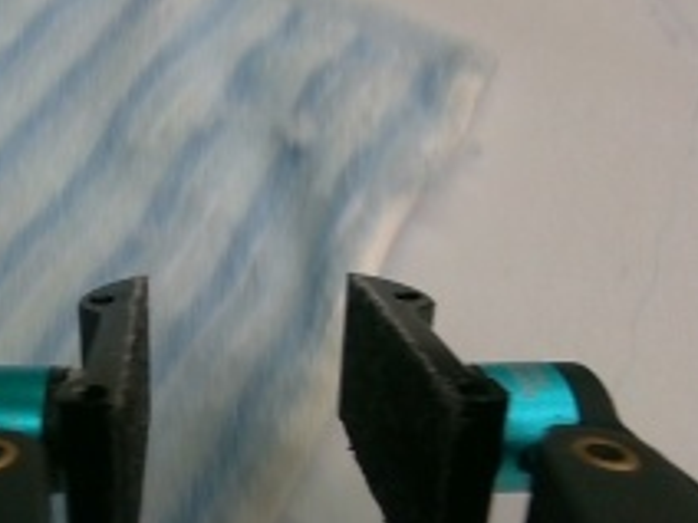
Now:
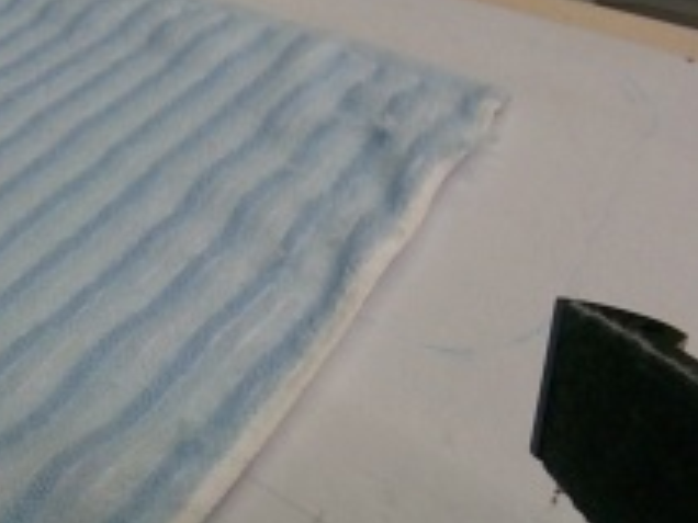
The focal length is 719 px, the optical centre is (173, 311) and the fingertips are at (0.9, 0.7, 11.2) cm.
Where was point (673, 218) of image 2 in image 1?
out of view
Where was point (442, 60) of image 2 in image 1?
out of view
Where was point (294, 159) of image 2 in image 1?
[156, 206]
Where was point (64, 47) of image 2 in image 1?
out of view
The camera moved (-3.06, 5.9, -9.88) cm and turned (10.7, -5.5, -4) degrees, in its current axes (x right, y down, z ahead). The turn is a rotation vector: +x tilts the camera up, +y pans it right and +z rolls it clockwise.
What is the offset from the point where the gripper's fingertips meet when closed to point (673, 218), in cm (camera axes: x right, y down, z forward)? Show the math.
In image 1: out of view, so can't triangulate
Depth ≈ 22.2 cm
Right of the camera ≈ 15.6 cm
Down from the camera ≈ -2.9 cm
From the fingertips = (right, down, depth) - fingertips = (15.6, -2.9, 22.2) - (0.9, 0.7, 11.2) = (14.7, -3.6, 11.0) cm
Between the fingers? no
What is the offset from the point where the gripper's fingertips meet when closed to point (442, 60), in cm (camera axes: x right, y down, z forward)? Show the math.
In image 1: out of view, so can't triangulate
Depth ≈ 28.9 cm
Right of the camera = (x - centre x) × depth / focal length = (442 - 173) × 28.9 / 719 = 10.8 cm
Down from the camera = (y - centre y) × depth / focal length = (60 - 311) × 28.9 / 719 = -10.1 cm
From the fingertips = (right, down, depth) - fingertips = (10.8, -10.1, 28.9) - (0.9, 0.7, 11.2) = (9.9, -10.8, 17.7) cm
Between the fingers? no
